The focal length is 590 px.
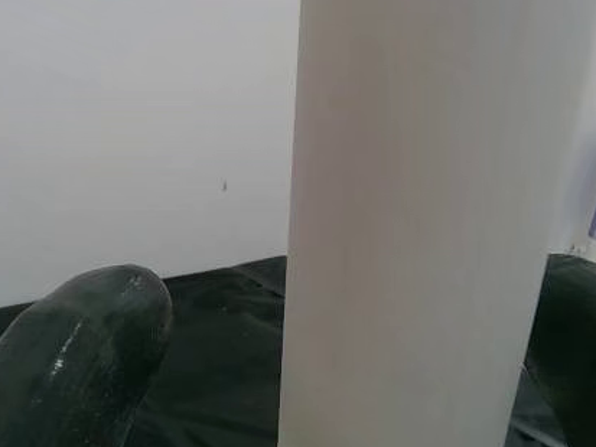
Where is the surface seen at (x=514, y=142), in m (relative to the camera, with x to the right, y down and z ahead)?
(0.024, -0.009, 0.066)

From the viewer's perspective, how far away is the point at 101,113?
1.922ft

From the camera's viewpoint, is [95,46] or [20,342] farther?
[95,46]

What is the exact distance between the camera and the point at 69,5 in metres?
0.539

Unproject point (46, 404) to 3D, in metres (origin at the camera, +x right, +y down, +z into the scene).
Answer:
(-0.026, 0.019, 0.060)

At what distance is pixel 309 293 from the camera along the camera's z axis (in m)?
0.077

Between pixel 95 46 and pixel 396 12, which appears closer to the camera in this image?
pixel 396 12

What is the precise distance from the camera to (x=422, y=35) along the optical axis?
6.4 cm

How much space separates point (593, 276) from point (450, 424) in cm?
2.8

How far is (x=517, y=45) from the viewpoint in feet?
0.208

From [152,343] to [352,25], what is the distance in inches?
1.91

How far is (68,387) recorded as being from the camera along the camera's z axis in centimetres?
6.2

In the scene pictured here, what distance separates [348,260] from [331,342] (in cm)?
1.2

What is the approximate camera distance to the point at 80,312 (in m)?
0.072

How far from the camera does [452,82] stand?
0.065 metres

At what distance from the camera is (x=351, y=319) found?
74 millimetres

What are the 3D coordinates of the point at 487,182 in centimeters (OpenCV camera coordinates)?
(2.1, -0.5, 6.7)
